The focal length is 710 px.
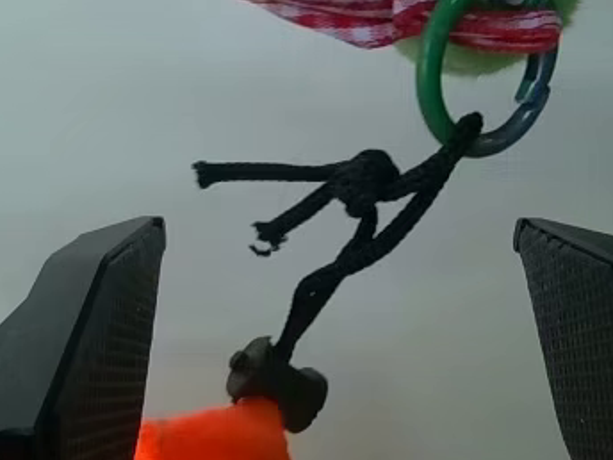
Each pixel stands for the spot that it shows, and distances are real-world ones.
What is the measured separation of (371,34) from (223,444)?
63 millimetres

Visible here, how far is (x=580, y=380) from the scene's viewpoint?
87mm

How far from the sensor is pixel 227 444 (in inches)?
4.21

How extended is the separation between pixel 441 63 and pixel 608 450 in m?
0.047

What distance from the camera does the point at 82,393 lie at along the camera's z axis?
0.219ft

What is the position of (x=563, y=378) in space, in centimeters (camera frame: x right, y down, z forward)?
(3.3, 1.9, 9.2)

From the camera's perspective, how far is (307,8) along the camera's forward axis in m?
0.085

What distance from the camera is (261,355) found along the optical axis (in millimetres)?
119

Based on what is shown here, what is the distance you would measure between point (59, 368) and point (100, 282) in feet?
0.043

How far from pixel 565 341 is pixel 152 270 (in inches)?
2.23

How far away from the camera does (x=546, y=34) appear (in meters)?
0.085

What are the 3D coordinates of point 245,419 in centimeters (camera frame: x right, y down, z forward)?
(-1.0, 2.9, 11.1)

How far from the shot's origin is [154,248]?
10.3 centimetres

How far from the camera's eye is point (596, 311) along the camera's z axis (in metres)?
0.083

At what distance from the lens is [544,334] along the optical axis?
3.91 inches

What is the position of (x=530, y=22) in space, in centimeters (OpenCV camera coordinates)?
(2.7, -2.5, 8.5)
